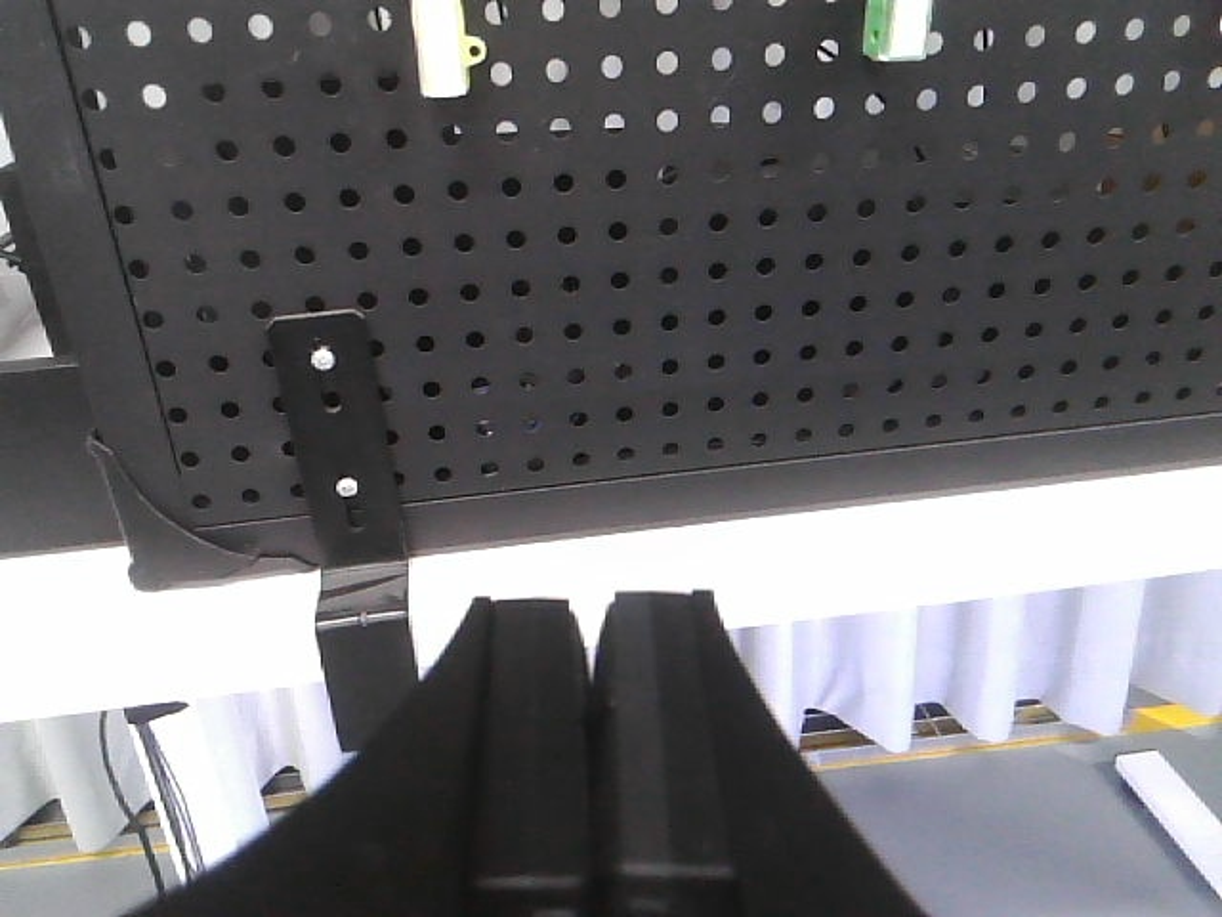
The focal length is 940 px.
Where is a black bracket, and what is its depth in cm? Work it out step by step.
Location: (340, 469)
Endpoints: (314, 534), (403, 520)
Apparent size = sqrt((403 - 314)**2 + (534 - 520)**2) = 90 px
Real size ~ 3.0 cm
Distance = focal length * real size / apparent size = 940 * 3.0 / 90 = 31.3 cm
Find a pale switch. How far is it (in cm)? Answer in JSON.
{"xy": [443, 46], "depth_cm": 25.2}
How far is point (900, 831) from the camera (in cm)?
124.2
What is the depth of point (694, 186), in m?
0.29
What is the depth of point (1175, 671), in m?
1.38
